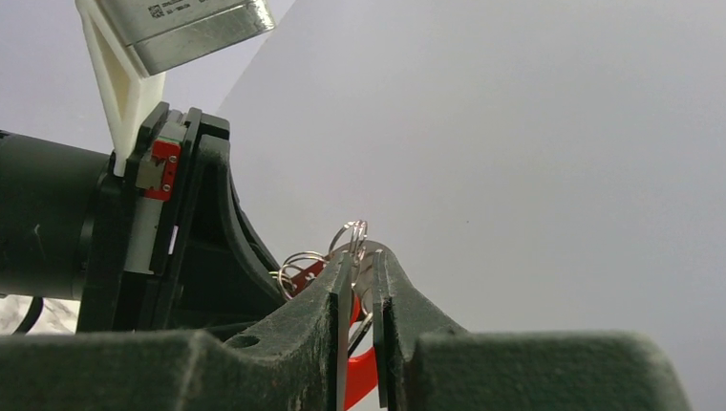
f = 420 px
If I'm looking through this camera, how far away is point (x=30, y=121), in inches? 24.2 inches.
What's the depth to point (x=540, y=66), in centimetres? 69.9 centimetres.
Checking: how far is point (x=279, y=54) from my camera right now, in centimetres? 87.1 centimetres.
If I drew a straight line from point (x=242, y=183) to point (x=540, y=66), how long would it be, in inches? 23.8 inches.
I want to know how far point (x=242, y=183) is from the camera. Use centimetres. 85.4 centimetres.
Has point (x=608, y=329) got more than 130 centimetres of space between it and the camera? No.
